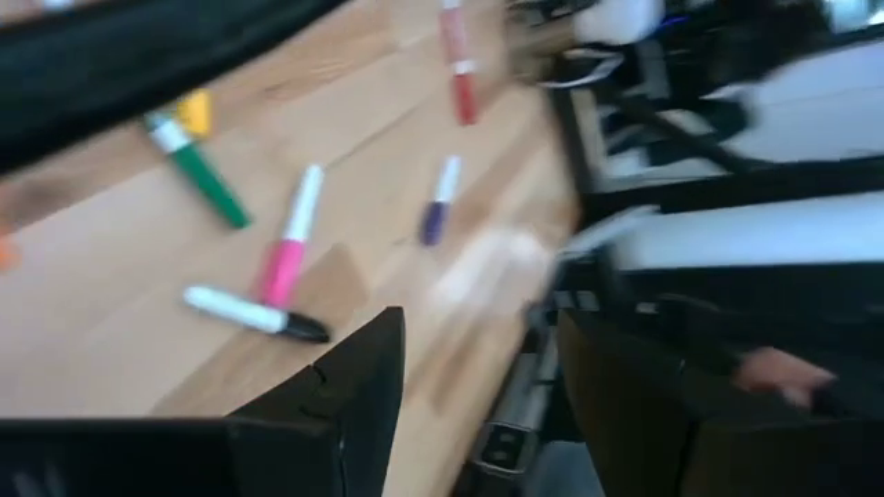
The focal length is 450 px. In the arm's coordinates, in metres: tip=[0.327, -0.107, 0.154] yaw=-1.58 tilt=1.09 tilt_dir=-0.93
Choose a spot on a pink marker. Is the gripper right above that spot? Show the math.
Pink marker: at (281, 276)
Going straight down, the gripper lands at: (161, 341)
Offset right in the picture ≈ 0.051 m
Offset up in the picture ≈ 0.034 m
Picture right, in the arm's axes = (cos(yaw), sin(yaw)) = (cos(-1.58), sin(-1.58)) = (-0.009, -1.000)
Picture up, in the arm's axes = (-sin(yaw), cos(yaw)) = (1.000, -0.009)
Move = offset right × picture right + offset up × picture up = 0.051 × (-0.009, -1.000) + 0.034 × (1.000, -0.009) = (0.034, -0.051) m
New position = tip + move = (0.327, -0.107) + (0.034, -0.051) = (0.361, -0.158) m
Length of the move = √(0.034² + (-0.051)²) = 0.061 m
Lined up (within 0.02 m)? 0.061 ≥ 0.02, so no
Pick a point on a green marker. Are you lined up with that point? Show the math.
Green marker: at (170, 137)
Going straight down, the gripper lands at: (161, 341)
Offset right in the picture ≈ -0.014 m, ignoring height (the point only appears right of the landing spot because of the viewpoint)
Offset up in the picture ≈ 0.089 m
Picture right, in the arm's axes = (cos(yaw), sin(yaw)) = (cos(-1.58), sin(-1.58)) = (-0.009, -1.000)
Picture up, in the arm's axes = (-sin(yaw), cos(yaw)) = (1.000, -0.009)
Move = offset right × picture right + offset up × picture up = -0.014 × (-0.009, -1.000) + 0.089 × (1.000, -0.009) = (0.089, 0.013) m
New position = tip + move = (0.327, -0.107) + (0.089, 0.013) = (0.416, -0.094) m
Length of the move = √(0.089² + 0.013²) = 0.090 m
Lined up (within 0.02 m)? 0.090 ≥ 0.02, so no
